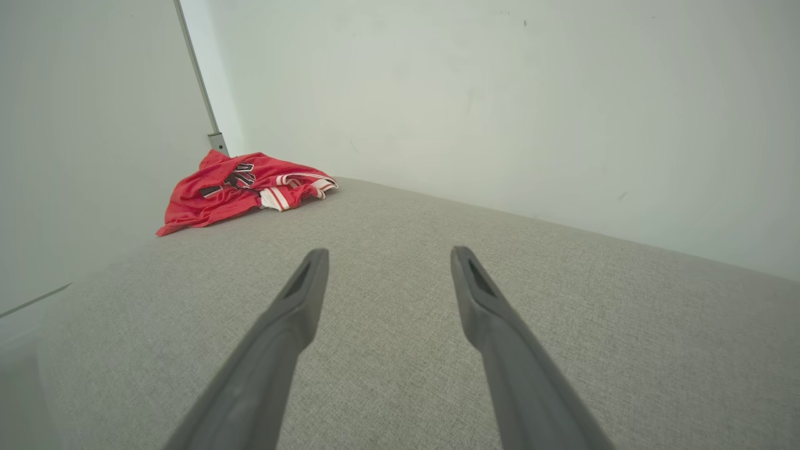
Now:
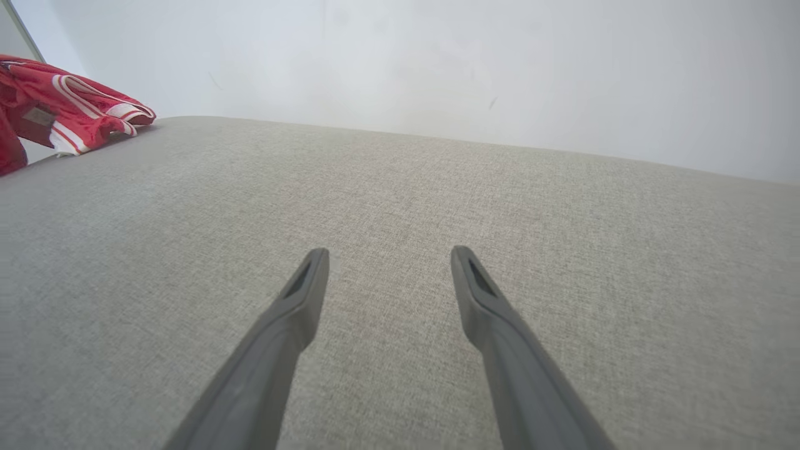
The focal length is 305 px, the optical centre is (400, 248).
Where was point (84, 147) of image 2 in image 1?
[286, 206]
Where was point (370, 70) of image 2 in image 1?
[506, 154]
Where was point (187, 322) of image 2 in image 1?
[464, 392]
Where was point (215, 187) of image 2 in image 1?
[425, 266]
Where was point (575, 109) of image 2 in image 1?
[713, 209]
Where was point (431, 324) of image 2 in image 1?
[666, 426]
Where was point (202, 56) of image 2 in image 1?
[352, 126]
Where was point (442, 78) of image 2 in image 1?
[577, 167]
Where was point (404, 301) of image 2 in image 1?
[636, 403]
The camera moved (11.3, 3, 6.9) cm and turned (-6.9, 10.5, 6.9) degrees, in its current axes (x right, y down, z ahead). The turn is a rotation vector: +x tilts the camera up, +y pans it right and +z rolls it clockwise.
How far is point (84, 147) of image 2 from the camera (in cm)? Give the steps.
In image 1: (286, 206)
Lens distortion: too large to triangulate
Estimated depth: about 34.2 cm
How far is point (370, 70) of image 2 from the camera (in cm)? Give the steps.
In image 1: (506, 154)
Lens distortion: small
Corrected for the turn = (506, 154) rotated by (6.9, -10.5, -6.9) degrees = (436, 108)
Disparity in x = 436 - 370 = 66 px
Pixels from centre = 436 - 400 = 36 px
Depth = (focal length * move right - pixels from centre * move ahead) / disparity = (305 * 11.3 - 36 * 6.9) / 66 = (3446.5 - 248.4) / 66 = 3198.1 / 66 = 48.5 cm
